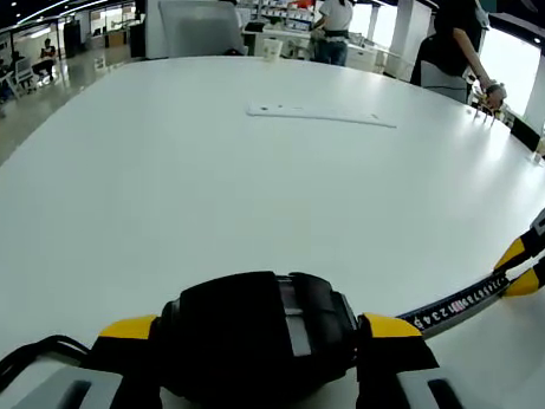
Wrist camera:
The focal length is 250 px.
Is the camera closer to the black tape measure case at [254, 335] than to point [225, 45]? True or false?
true
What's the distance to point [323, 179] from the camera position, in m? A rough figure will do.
0.29 m
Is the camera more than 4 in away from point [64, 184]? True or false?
true
